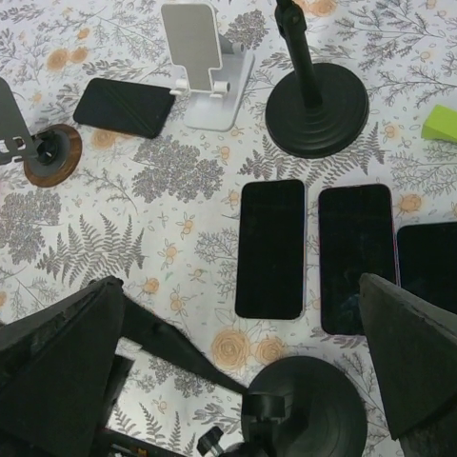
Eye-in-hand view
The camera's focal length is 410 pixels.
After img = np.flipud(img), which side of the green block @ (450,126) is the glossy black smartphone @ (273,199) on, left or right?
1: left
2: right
1
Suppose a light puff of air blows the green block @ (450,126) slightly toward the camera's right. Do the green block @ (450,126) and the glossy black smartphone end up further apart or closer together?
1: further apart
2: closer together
1
